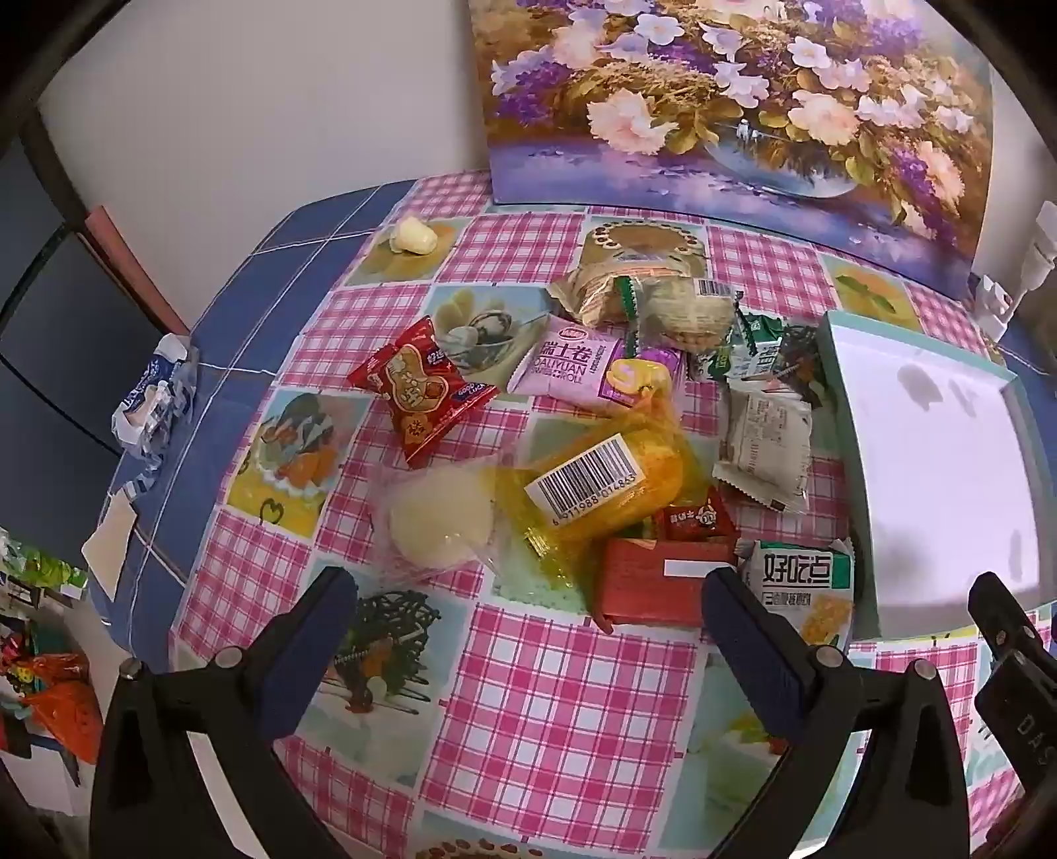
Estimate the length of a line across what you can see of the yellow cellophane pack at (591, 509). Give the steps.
Actual size ~ 9.6 cm
Opposite edges: (526, 541), (695, 460)
Size in pixels = sqrt((695 - 526)**2 + (541 - 460)**2) = 187 px
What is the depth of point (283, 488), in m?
0.270
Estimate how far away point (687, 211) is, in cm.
33.9
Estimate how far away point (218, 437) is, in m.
0.312
